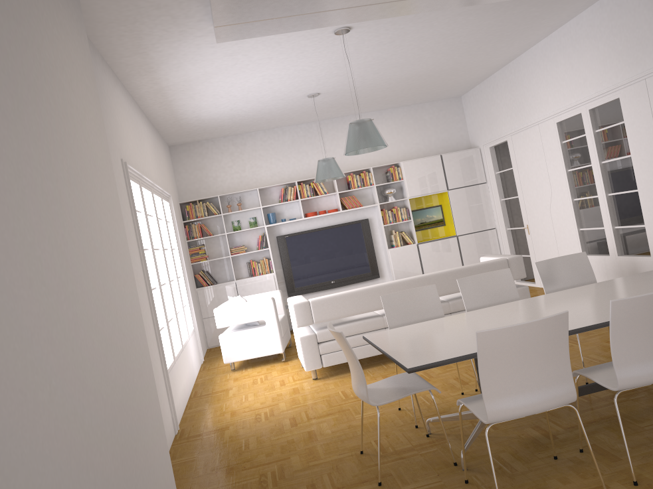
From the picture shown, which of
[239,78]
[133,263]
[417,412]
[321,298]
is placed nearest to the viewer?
[417,412]

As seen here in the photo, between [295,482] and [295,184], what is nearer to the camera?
[295,482]

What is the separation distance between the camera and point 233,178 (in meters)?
10.3

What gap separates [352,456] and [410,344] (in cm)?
92

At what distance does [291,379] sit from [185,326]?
1.89 m

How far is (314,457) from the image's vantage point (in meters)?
4.13

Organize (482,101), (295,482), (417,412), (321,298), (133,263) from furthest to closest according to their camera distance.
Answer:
(482,101)
(321,298)
(133,263)
(417,412)
(295,482)

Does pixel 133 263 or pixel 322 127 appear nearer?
pixel 133 263

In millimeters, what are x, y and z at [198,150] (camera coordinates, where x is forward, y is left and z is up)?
(10191, 2214, 1627)

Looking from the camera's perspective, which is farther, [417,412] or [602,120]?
[602,120]

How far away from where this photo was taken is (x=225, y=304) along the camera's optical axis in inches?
309

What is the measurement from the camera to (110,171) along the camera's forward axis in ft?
12.4

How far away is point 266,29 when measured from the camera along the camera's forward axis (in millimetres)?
4995

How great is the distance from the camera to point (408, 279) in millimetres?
6380

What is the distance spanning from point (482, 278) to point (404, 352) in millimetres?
1672

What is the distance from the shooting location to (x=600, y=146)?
721 centimetres

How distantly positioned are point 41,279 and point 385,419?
10.3ft

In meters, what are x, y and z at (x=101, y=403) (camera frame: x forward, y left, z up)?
(2.62, 0.99, -0.70)

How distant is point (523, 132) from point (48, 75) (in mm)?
7518

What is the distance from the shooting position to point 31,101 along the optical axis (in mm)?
2442

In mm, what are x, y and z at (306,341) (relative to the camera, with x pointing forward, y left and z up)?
(6215, 209, -1018)

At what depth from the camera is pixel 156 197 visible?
745cm

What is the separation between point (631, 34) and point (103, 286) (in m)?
5.95
